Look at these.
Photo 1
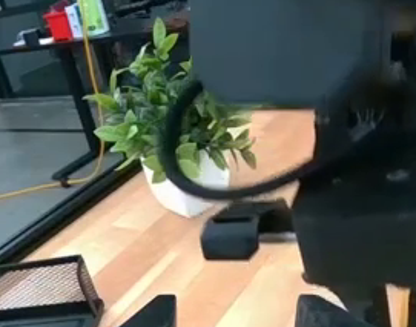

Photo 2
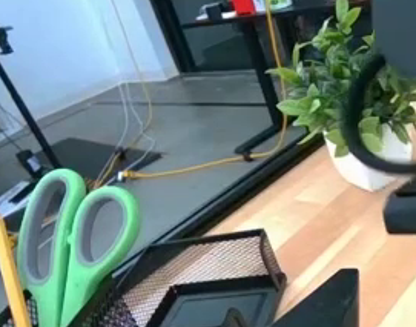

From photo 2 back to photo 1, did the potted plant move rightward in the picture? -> no
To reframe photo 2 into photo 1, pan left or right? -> right
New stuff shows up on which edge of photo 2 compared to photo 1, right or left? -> left
